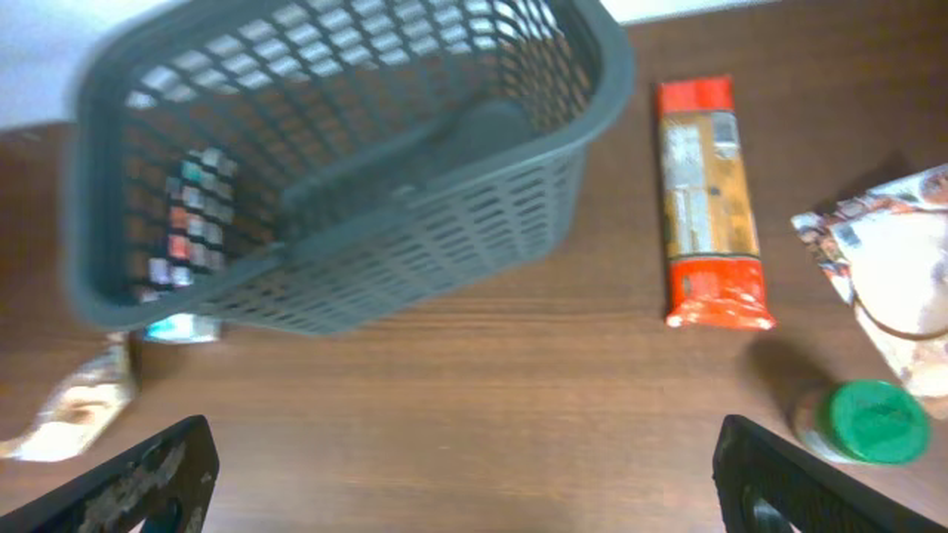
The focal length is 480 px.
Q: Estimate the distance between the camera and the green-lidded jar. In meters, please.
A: Close to 0.379 m.
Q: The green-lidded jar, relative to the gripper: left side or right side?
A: From what I can see, right.
